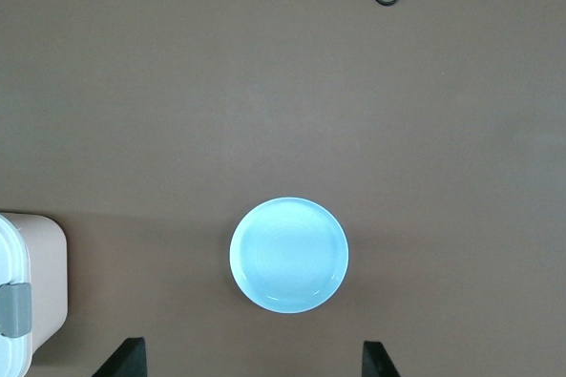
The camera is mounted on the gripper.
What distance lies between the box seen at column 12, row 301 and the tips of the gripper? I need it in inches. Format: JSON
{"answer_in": 16.5}
